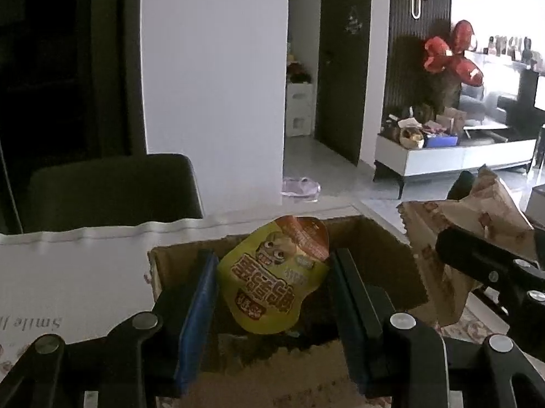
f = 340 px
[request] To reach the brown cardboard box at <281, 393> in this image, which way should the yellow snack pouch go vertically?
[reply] Down
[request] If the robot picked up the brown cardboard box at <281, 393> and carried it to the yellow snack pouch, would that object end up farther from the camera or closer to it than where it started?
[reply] Closer
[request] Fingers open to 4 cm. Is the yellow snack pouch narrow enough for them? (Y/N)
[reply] Y
